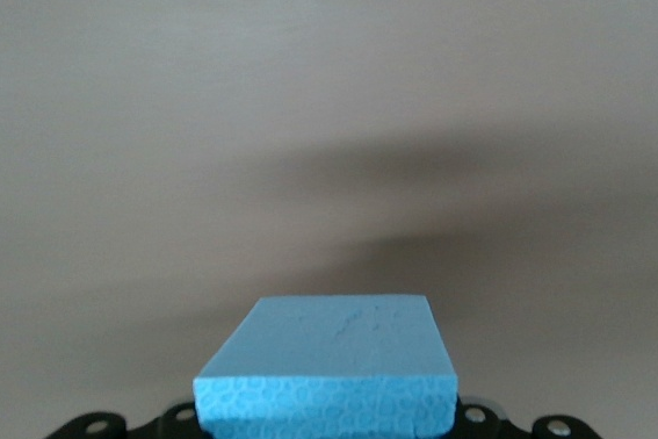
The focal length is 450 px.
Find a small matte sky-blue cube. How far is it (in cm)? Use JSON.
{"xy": [313, 368], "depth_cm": 10.4}
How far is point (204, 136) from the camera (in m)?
0.271
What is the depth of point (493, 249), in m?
0.302
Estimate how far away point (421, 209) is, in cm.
29.2
